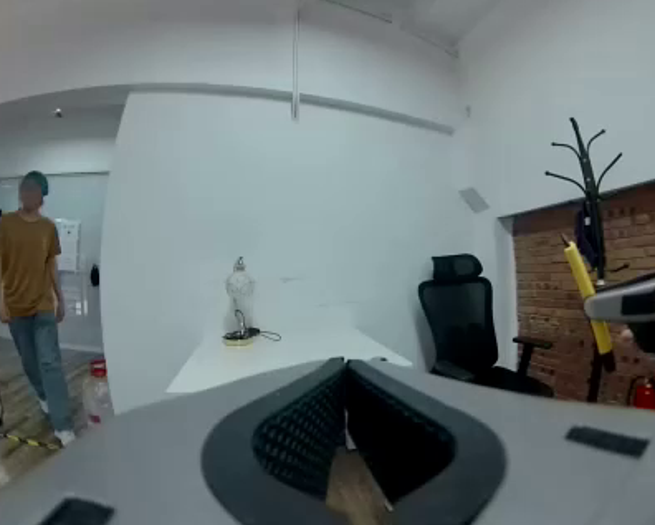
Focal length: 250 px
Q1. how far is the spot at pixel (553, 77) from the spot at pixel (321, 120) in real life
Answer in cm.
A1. approximately 161.4 centimetres

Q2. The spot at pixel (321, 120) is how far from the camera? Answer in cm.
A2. approximately 144.5 centimetres

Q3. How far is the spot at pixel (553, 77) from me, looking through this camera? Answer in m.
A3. approximately 0.997 metres

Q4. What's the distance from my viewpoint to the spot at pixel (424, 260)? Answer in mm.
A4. approximately 1598 millimetres

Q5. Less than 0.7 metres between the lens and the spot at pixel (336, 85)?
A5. nope

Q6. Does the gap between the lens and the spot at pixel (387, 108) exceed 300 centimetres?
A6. nope

